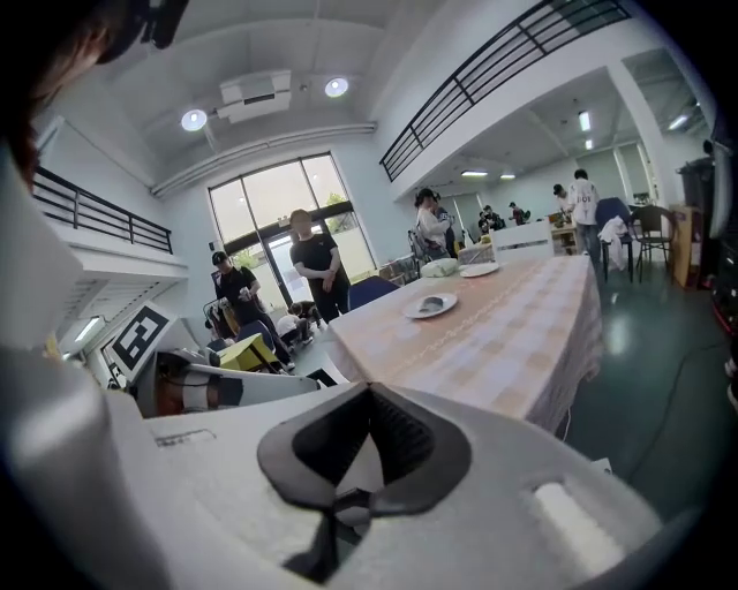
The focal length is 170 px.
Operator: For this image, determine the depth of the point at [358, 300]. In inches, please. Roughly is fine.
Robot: 47
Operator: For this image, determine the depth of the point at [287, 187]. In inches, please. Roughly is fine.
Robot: 151
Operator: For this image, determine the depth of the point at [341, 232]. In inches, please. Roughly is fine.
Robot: 173
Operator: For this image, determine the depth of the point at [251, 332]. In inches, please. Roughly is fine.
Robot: 69
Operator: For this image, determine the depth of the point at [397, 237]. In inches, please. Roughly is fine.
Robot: 185
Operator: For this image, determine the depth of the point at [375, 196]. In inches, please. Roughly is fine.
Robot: 175
